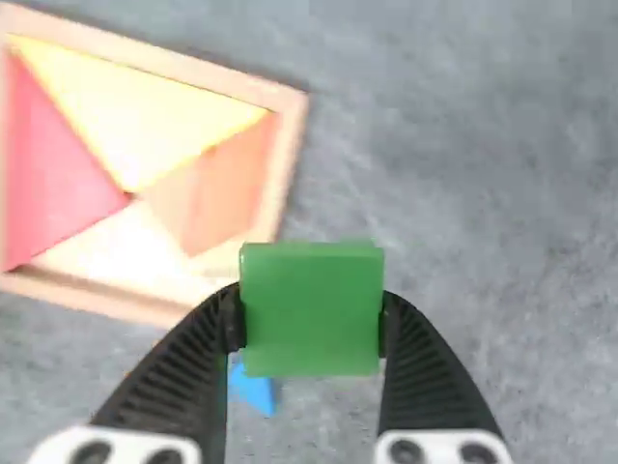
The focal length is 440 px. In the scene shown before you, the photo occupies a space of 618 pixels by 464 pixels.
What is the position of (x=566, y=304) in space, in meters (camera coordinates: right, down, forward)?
(0.133, 0.039, 0.223)

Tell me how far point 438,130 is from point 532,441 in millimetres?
193

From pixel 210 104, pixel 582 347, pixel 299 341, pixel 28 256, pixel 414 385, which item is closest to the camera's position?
pixel 414 385

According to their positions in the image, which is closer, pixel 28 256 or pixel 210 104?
pixel 210 104

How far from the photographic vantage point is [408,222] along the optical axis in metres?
0.206

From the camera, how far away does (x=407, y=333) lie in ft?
0.356

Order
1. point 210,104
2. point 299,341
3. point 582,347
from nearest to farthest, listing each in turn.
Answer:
point 299,341, point 210,104, point 582,347

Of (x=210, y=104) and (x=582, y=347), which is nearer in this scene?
(x=210, y=104)

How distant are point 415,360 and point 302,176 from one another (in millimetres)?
115

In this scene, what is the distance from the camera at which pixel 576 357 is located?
0.234 metres

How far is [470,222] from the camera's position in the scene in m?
0.206

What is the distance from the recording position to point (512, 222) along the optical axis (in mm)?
206

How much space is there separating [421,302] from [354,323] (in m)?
0.111

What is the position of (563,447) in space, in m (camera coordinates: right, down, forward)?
(0.152, 0.128, 0.256)

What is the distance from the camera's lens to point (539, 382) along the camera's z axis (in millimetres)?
240

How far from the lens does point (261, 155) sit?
7.26 inches

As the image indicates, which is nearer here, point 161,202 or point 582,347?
point 161,202

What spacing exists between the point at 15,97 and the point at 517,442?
0.309 meters

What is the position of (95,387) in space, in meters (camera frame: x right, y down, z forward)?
(-0.113, 0.086, 0.238)

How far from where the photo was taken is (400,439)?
0.248 feet

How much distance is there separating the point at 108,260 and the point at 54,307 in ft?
0.139

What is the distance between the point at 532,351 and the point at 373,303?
158 mm

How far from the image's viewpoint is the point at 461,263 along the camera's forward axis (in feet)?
0.702
